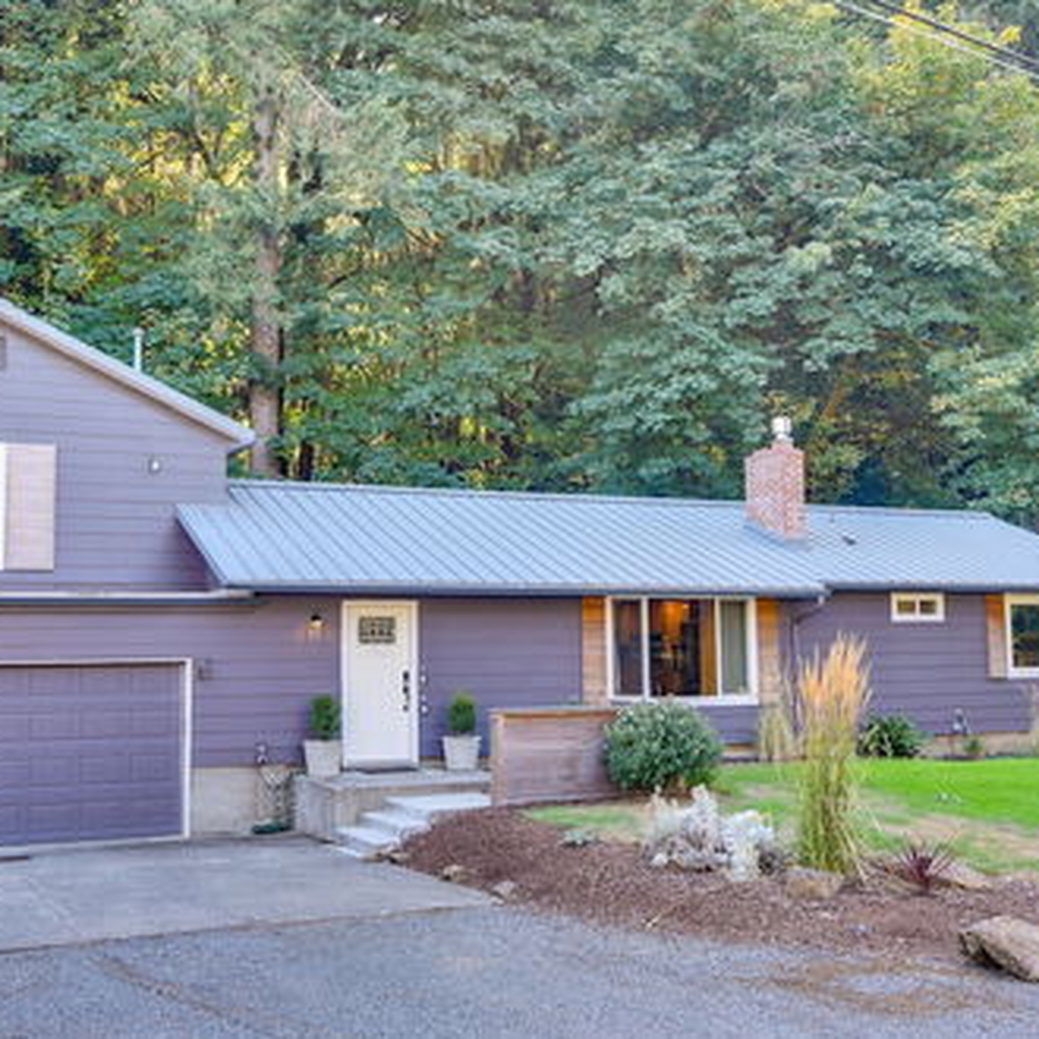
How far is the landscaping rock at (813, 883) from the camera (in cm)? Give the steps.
Endpoints: (783, 879), (841, 889)
Actual size: about 38.2 cm
Apparent size = sqrt((841 - 783)^2 + (889 - 879)^2) = 59 px
Focal length: about 1200 px
Depth = focal length * actual size / apparent size = 1200 * 38.2 / 59 = 776.9 cm
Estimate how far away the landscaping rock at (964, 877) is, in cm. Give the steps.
Endpoints: (936, 870), (992, 881)
Actual size: about 37.7 cm
Apparent size = sqrt((992 - 936)^2 + (881 - 870)^2) = 57 px
Depth = focal length * actual size / apparent size = 1200 * 37.7 / 57 = 793.7 cm
